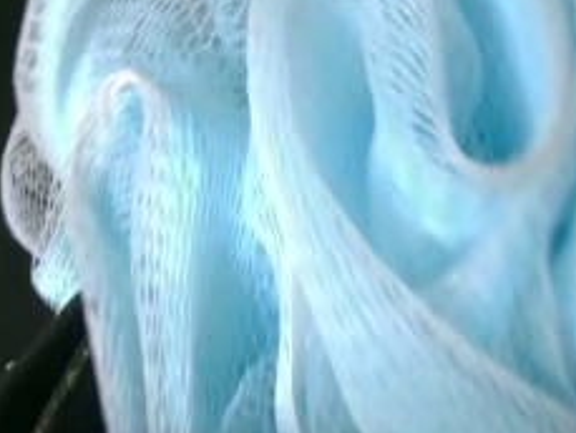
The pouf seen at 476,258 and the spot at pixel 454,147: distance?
1.0 cm

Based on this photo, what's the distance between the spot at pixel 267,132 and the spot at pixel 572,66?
2.9 cm

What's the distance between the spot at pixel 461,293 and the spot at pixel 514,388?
1.0 cm

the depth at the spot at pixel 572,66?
7.2 cm

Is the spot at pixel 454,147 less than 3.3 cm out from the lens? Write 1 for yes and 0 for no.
0

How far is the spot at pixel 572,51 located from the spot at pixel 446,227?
1.9 cm

